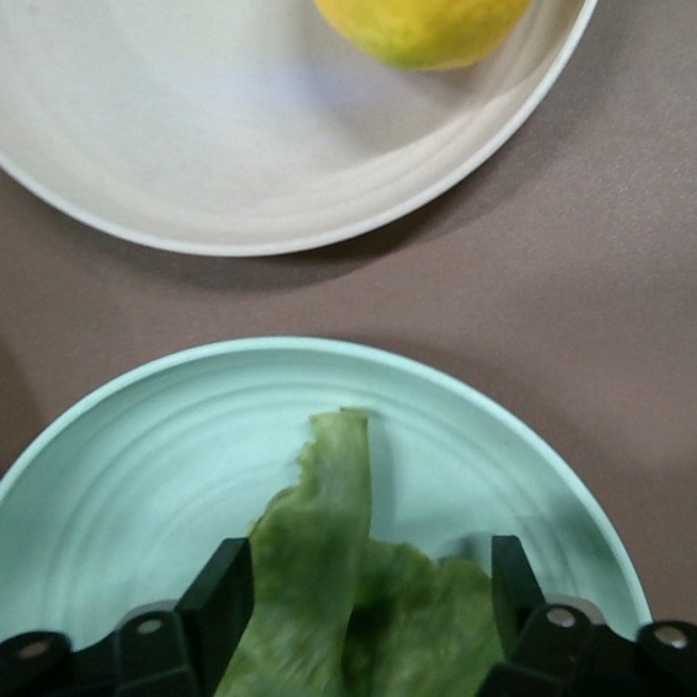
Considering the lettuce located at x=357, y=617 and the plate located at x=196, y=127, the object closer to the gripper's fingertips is the lettuce.
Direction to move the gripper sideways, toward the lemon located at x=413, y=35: right.
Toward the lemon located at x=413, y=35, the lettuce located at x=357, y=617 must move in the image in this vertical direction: up.
